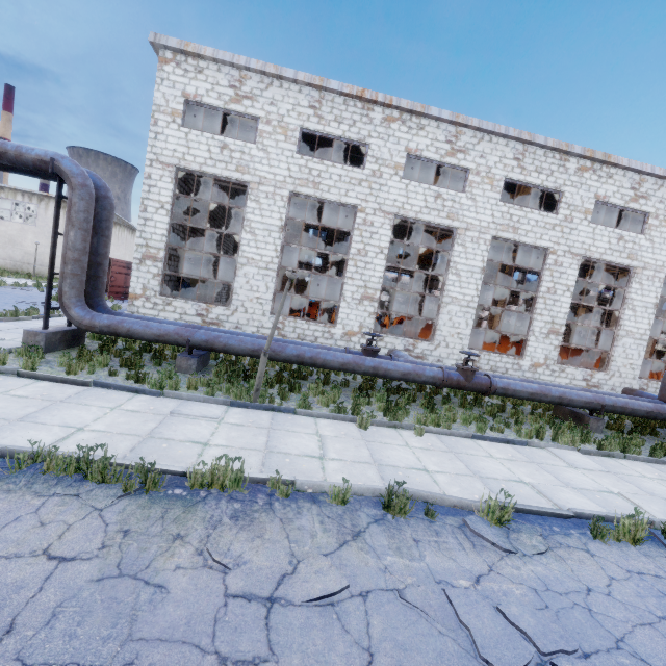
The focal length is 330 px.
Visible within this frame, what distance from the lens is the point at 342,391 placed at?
10758 mm

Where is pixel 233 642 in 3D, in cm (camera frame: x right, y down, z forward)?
(-78, 243, 261)

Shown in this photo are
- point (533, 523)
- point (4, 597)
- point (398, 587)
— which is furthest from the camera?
point (533, 523)

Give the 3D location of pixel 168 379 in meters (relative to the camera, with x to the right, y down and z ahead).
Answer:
(-3.90, 1.10, 7.88)

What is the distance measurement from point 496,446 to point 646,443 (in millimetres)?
7153

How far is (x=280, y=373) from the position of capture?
1016 cm

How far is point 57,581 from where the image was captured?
2848 millimetres

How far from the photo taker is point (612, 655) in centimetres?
310

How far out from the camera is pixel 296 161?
44.3 ft

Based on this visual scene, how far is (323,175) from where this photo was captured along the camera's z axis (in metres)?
13.7

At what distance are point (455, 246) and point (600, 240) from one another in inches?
276

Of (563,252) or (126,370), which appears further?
(563,252)

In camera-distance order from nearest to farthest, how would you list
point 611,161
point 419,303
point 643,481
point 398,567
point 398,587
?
point 398,587 < point 398,567 < point 643,481 < point 611,161 < point 419,303

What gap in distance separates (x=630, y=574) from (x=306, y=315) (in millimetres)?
22560

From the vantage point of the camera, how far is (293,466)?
5.47 m

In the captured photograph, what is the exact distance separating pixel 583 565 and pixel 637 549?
1.35m

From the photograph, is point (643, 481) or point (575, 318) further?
point (575, 318)

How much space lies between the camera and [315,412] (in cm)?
790

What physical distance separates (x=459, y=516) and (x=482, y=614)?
5.60 ft

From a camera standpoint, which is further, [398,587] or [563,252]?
[563,252]

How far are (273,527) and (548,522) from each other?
428 cm

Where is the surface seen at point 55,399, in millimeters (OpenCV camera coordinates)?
(-5325, 1269, 6395)

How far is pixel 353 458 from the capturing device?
6145mm
